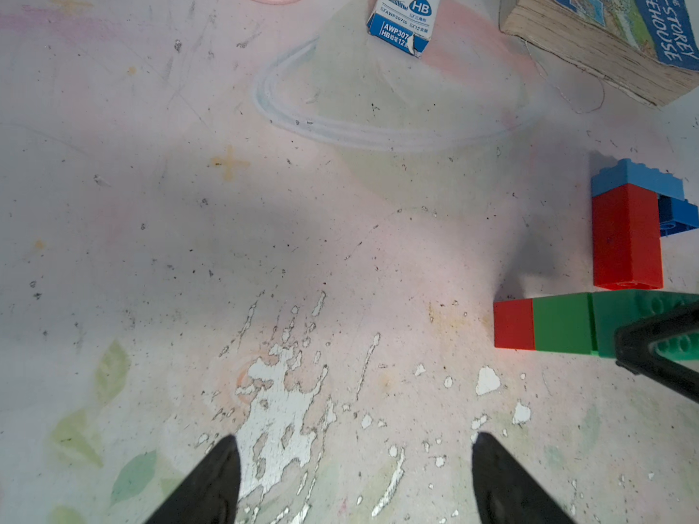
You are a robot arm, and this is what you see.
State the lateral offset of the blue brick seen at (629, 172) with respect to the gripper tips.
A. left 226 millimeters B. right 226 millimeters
B.
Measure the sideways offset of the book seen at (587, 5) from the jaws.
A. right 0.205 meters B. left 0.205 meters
A.
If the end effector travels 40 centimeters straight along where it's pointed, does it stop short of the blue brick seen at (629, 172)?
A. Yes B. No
B.
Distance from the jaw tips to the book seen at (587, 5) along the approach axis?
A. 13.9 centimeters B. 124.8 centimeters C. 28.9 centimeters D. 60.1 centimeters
C.
